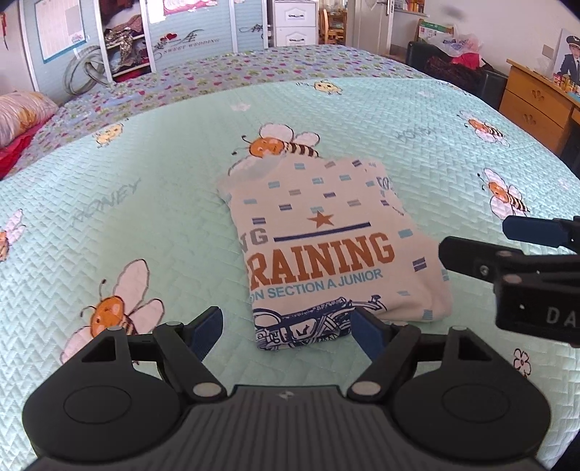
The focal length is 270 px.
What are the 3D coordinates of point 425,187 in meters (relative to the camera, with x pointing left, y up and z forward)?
(-0.198, 0.081, 0.341)

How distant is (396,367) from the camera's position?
0.067 m

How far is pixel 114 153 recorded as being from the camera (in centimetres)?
44.5

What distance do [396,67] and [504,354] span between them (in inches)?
44.93

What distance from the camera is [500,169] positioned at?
389mm

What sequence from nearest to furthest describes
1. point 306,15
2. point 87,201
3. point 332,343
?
point 332,343 < point 87,201 < point 306,15

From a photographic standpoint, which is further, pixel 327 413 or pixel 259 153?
pixel 259 153

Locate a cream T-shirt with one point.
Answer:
[319,238]

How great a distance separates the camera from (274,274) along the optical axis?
23.2cm

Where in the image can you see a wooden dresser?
(536, 97)

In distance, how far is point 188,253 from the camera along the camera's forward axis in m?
0.276

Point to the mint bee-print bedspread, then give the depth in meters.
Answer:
(108, 225), 0.311 meters

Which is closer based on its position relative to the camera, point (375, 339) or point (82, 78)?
point (375, 339)

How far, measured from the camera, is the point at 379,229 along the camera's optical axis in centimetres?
25.3

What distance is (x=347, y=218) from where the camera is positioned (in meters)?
0.268

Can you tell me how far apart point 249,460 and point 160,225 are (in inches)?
12.27

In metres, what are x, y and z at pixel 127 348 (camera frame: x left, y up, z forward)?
(0.052, -0.034, 0.073)

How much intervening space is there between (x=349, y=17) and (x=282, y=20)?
4.331 ft

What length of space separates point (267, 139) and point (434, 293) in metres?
0.351

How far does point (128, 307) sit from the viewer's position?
23.3 cm
